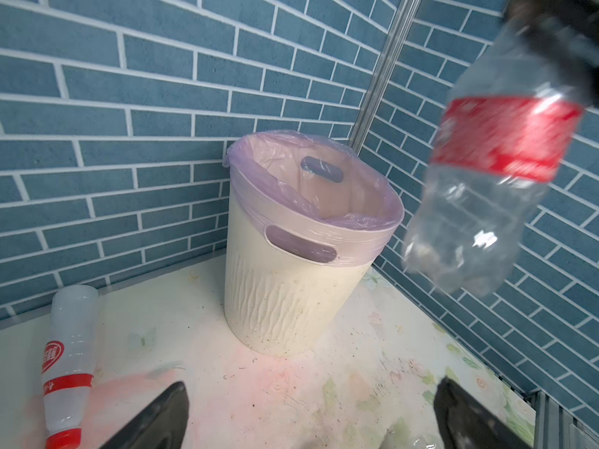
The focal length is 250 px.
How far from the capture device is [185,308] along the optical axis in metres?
0.484

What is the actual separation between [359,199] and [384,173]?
1.058 ft

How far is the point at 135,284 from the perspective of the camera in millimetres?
491

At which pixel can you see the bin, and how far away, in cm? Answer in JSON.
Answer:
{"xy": [290, 304], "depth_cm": 36.0}

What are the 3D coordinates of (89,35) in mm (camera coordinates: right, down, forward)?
(-233, -197, 307)

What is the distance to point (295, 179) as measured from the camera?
494mm

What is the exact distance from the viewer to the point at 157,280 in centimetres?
51.2

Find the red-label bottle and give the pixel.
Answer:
[496, 148]

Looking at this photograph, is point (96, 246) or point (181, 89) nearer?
point (181, 89)

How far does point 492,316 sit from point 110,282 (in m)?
0.870

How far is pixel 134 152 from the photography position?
401 millimetres

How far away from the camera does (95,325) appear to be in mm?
383

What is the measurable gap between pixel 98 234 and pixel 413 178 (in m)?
0.696

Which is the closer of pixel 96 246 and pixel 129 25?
pixel 129 25

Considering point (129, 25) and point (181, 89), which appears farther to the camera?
point (181, 89)

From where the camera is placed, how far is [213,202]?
0.552 metres

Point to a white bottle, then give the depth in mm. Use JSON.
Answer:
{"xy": [67, 358], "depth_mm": 338}

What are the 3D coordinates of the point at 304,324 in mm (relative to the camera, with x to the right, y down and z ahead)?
(10, 153, 396)

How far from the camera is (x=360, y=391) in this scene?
44.8 centimetres

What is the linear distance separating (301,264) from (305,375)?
9.89 inches
